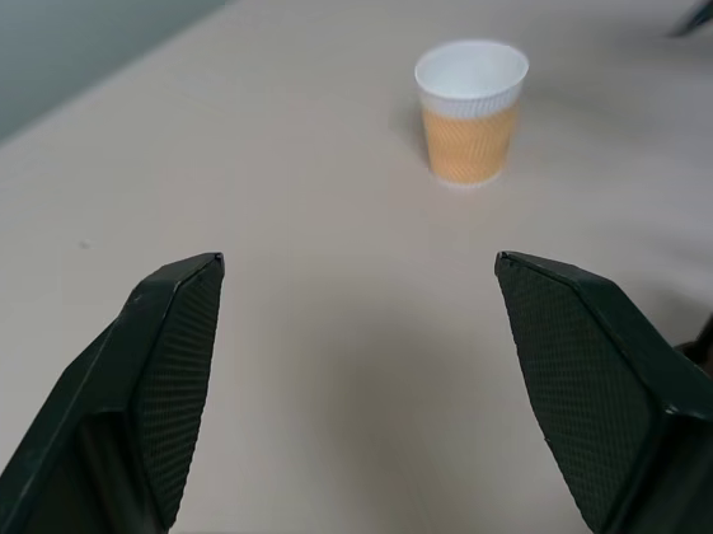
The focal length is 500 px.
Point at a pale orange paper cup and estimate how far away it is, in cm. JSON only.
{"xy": [468, 79], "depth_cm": 35.2}
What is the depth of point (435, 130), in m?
0.343
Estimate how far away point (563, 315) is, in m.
0.077
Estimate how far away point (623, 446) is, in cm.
6.3
